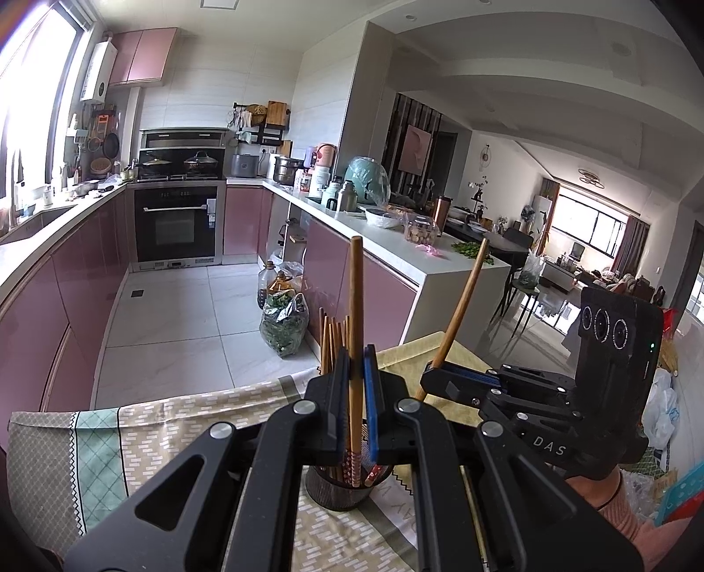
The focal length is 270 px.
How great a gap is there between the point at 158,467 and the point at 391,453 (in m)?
0.338

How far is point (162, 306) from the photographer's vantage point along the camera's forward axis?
1.546 m

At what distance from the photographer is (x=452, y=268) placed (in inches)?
33.38

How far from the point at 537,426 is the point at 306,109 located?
103.20 inches

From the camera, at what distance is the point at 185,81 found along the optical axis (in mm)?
1630

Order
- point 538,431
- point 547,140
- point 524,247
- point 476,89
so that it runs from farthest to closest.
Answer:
1. point 547,140
2. point 476,89
3. point 524,247
4. point 538,431

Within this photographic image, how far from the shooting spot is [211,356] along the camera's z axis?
51.82 inches

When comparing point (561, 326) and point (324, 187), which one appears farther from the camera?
point (561, 326)

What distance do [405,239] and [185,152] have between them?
211.1cm

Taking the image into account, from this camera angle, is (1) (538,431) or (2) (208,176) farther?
(2) (208,176)

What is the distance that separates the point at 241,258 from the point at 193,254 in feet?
1.524

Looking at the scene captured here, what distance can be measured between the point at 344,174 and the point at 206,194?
1.148 meters

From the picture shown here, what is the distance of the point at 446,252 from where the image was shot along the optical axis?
1.021m

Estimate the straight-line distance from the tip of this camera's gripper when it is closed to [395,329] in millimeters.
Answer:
780

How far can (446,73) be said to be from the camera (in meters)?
1.946

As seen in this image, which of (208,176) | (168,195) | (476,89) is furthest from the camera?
(476,89)

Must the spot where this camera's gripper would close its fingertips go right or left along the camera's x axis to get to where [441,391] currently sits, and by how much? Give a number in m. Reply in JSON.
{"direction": "right", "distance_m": 0.057}

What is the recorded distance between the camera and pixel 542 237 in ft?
17.959

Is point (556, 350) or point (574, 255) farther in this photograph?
point (574, 255)

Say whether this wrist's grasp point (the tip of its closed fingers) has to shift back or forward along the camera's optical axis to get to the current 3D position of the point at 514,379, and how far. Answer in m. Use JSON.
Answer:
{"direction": "forward", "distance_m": 0.034}

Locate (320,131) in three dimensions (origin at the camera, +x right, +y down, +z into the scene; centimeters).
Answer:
(-25.9, -119.5, 186.9)

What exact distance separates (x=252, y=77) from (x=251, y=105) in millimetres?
328

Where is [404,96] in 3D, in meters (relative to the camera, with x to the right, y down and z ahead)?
(0.694, -2.569, 3.008)

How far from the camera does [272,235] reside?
6.722 ft

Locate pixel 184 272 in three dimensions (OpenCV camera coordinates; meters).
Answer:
(-1.465, -0.109, 2.013)

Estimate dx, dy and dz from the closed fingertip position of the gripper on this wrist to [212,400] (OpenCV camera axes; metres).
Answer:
(-0.202, 0.131, 0.195)

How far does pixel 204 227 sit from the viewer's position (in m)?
2.025
